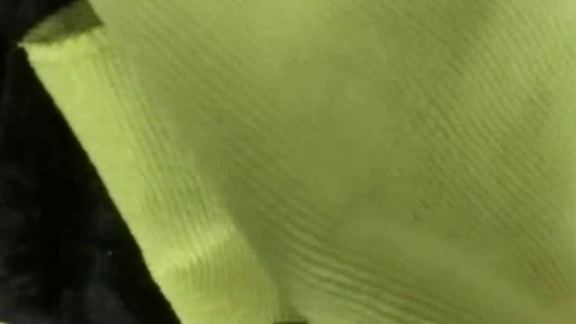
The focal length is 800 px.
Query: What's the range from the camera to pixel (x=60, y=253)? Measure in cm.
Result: 19.4 cm
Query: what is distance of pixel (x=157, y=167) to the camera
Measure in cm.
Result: 16.6 cm
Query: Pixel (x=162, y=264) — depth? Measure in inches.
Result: 6.8 in
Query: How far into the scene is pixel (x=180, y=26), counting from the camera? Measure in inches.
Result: 5.8 in
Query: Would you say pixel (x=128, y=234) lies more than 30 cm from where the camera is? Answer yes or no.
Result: no
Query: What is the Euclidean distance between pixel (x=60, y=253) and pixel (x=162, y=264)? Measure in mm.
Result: 35 mm
